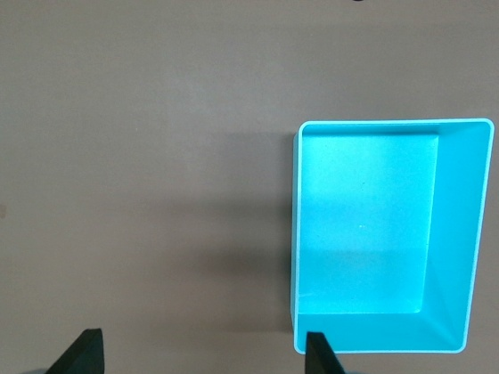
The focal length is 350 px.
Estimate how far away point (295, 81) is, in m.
0.506
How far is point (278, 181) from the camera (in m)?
0.537
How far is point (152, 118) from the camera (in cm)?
52.2
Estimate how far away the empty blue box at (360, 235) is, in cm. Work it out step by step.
Actual span ≈ 24.2 cm
Edge pixels: (292, 235), (480, 235)
Span in the image = 480 - 292 = 188 px
Depth = focal length × actual span / span in the image = 350 × 24.2 / 188 = 45.1 cm
